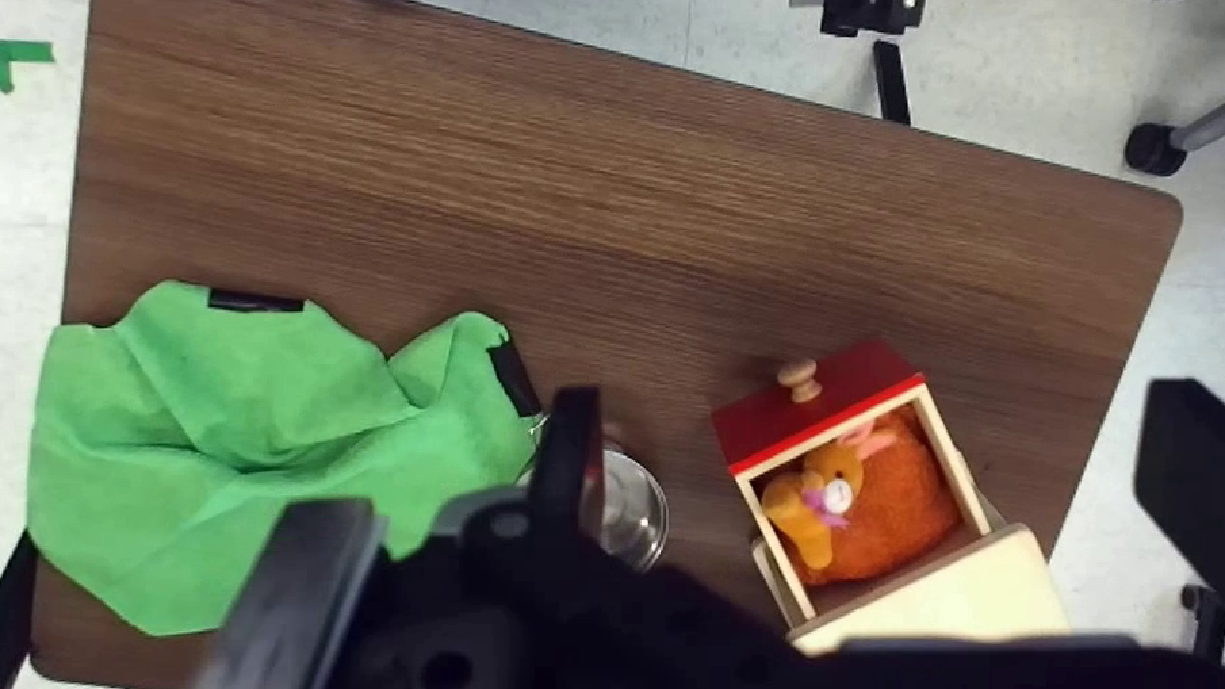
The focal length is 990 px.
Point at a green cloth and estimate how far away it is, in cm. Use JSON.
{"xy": [217, 413], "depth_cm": 56.4}
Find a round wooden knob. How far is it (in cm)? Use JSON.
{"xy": [800, 372], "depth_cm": 57.7}
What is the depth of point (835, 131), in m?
0.569
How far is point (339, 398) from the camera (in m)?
0.576
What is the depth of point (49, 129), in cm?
112.2
